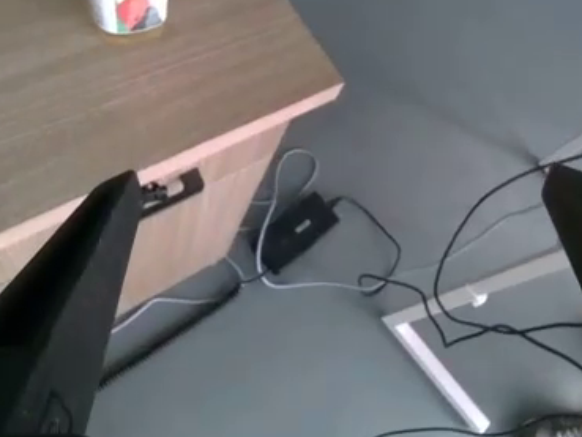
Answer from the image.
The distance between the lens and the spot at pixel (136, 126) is 41.9 cm.
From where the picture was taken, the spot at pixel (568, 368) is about 132.2 cm away.
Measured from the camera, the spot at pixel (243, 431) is 107.1 cm away.
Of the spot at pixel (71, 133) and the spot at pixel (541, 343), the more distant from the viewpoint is the spot at pixel (541, 343).
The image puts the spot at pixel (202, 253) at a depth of 89.1 cm.
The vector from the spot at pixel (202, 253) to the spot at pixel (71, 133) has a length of 50.4 cm.
